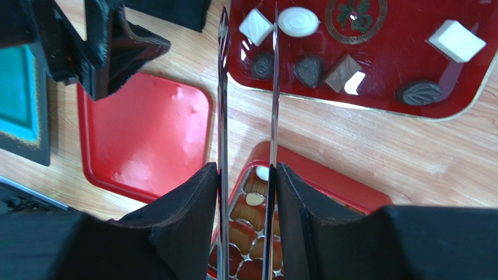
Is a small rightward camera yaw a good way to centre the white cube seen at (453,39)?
yes

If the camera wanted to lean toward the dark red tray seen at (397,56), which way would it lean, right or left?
right

